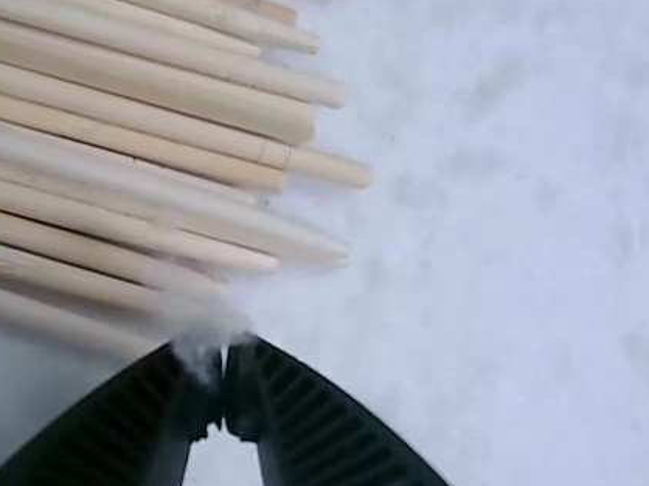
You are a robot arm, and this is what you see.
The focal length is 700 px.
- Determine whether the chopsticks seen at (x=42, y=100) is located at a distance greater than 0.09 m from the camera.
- yes
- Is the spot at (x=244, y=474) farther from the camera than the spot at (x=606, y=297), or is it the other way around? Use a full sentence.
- Between the spot at (x=244, y=474) and the spot at (x=606, y=297), the object deeper in the scene is the spot at (x=606, y=297).
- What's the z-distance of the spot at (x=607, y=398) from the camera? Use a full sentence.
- From the viewpoint of this photo, the spot at (x=607, y=398) is 0.173 m away.
